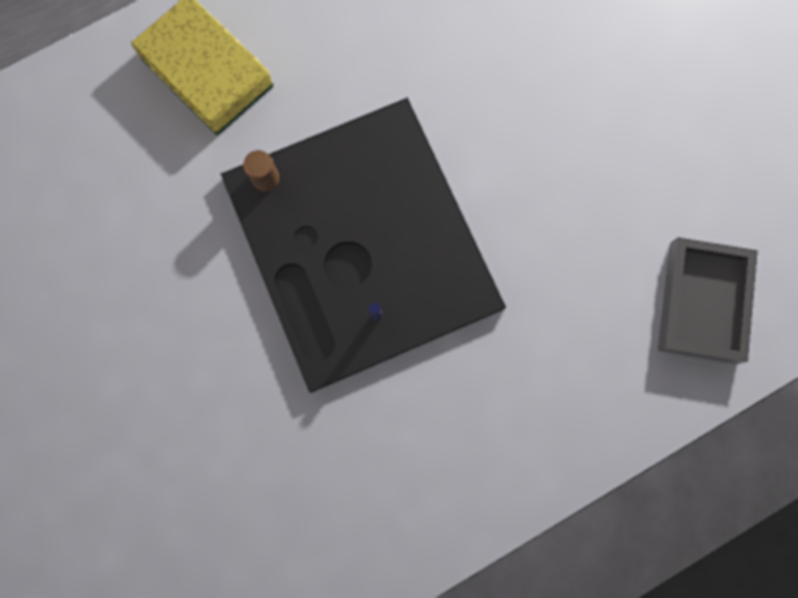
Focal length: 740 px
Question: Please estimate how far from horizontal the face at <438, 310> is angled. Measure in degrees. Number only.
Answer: 0

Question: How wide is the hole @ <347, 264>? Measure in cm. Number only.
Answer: 3.5

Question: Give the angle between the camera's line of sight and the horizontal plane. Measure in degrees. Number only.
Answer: 79

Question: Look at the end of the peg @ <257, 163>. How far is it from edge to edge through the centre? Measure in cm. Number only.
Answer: 2.0

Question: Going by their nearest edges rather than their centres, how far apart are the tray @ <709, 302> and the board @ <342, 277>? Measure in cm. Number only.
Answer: 11.2

